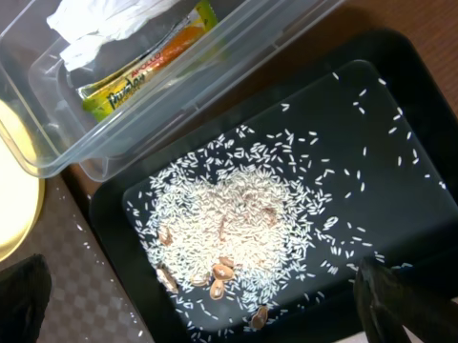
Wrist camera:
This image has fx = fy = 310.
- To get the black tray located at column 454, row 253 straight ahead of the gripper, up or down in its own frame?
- down
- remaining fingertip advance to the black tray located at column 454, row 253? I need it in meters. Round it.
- around 0.11 m
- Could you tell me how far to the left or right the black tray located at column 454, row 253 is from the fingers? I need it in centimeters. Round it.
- 19 cm right
